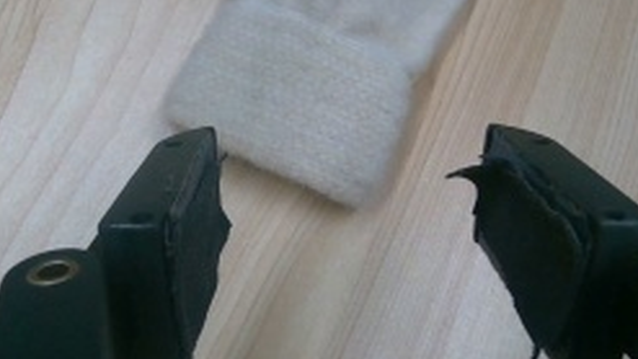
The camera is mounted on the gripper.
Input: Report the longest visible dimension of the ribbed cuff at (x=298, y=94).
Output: ~0.074 metres
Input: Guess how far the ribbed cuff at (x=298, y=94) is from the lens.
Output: ~0.183 metres
